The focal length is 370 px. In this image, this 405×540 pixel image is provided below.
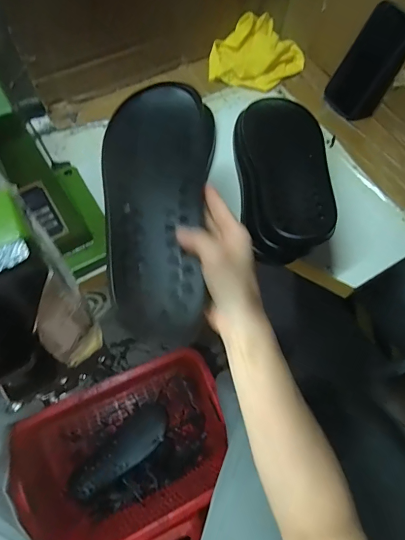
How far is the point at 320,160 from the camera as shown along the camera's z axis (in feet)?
1.752

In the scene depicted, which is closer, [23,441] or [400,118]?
[400,118]

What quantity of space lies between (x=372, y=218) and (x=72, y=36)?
557mm

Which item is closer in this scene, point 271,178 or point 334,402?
point 271,178

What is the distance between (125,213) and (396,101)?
51.7 cm

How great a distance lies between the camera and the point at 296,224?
0.478 metres

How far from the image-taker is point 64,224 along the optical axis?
481 millimetres

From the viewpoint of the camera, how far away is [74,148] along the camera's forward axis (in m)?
0.623

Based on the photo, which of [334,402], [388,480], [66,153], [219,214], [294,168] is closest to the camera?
[219,214]

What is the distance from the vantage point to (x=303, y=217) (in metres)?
0.483

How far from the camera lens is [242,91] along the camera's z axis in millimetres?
696

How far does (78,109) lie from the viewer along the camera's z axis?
0.643m

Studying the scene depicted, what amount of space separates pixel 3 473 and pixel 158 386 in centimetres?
47.2

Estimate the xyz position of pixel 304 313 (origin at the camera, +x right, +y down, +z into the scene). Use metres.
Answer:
(0.360, 0.152, 1.303)

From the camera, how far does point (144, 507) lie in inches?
36.57

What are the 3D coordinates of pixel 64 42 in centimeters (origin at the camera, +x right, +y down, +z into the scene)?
(-22.0, -36.3, 59.1)

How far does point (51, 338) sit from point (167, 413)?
94.4 centimetres

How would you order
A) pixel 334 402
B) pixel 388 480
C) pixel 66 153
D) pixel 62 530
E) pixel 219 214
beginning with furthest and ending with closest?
pixel 334 402 > pixel 388 480 > pixel 62 530 > pixel 66 153 > pixel 219 214

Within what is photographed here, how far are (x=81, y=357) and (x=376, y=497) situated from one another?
1142 millimetres

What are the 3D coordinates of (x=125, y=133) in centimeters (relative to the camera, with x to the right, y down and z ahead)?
(-8.4, -14.9, 40.4)

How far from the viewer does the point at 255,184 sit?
536 millimetres

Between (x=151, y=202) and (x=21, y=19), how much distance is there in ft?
1.286

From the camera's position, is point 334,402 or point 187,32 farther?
point 334,402
